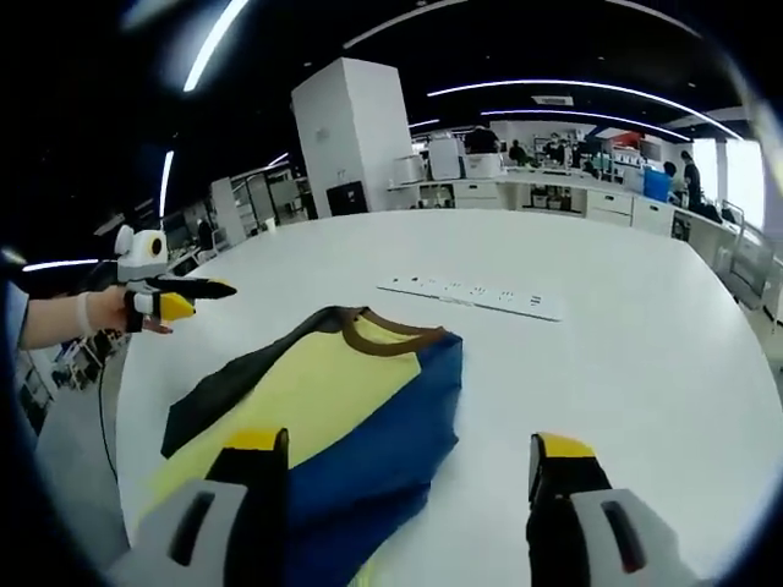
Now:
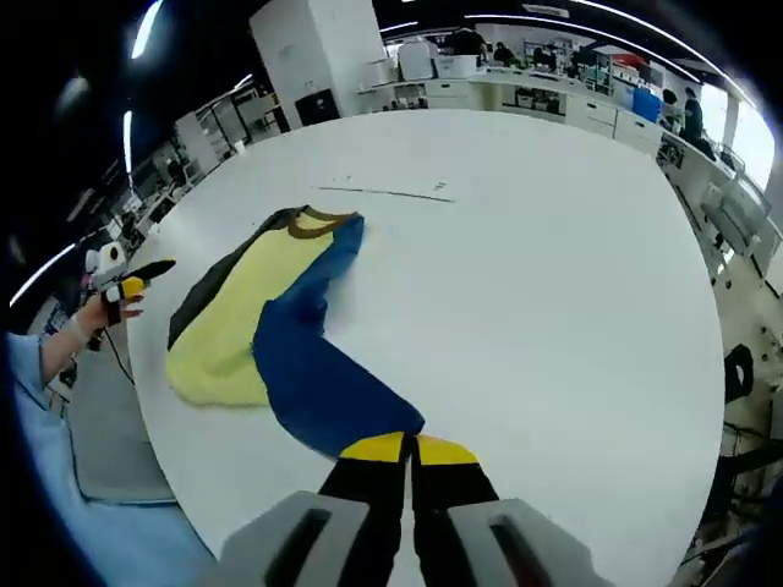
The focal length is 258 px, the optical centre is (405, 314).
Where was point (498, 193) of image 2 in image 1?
[594, 308]
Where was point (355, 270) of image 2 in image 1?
[464, 417]
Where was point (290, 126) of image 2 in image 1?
[319, 215]
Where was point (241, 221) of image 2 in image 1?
[274, 310]
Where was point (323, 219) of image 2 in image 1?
[396, 331]
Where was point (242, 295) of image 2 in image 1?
[281, 421]
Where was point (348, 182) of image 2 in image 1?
[414, 285]
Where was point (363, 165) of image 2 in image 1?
[428, 266]
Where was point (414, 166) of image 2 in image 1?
[491, 273]
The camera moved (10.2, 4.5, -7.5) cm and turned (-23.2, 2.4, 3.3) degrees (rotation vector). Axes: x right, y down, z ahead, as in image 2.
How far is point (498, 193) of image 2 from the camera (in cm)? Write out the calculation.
Same point in image 1: (594, 308)
Lens distortion: too large to triangulate
Depth ≈ 33.7 cm
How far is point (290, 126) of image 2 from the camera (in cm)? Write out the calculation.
Same point in image 1: (319, 215)
Lens distortion: too large to triangulate
Depth ≈ 228.0 cm
